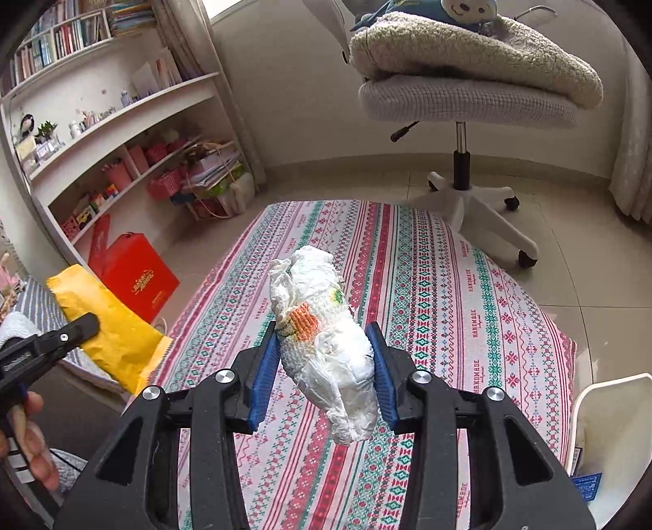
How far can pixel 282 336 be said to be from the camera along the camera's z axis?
107mm

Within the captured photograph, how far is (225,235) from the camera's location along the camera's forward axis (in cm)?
115.3

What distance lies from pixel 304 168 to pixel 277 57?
630 mm

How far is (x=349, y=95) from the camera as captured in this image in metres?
0.962

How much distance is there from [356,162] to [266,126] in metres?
0.510

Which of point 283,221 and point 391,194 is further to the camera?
point 391,194

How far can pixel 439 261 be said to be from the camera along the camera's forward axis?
0.365m

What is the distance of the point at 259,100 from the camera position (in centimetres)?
105.7

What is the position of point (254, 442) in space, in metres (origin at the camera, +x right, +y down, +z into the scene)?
(-0.084, 0.210, 0.238)

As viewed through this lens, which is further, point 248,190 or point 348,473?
point 248,190

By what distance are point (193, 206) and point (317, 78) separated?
0.969 metres

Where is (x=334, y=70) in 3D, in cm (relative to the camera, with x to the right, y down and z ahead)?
(3.6, -86.4, 87.9)

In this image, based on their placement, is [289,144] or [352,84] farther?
[289,144]

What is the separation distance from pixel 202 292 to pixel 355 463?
0.405 m

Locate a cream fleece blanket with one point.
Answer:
(468, 52)

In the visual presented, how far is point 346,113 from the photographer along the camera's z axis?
103.0 centimetres

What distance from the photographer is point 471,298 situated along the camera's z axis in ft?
0.989

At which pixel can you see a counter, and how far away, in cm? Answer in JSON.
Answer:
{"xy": [448, 286], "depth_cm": 32.6}

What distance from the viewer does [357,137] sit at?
3.641ft
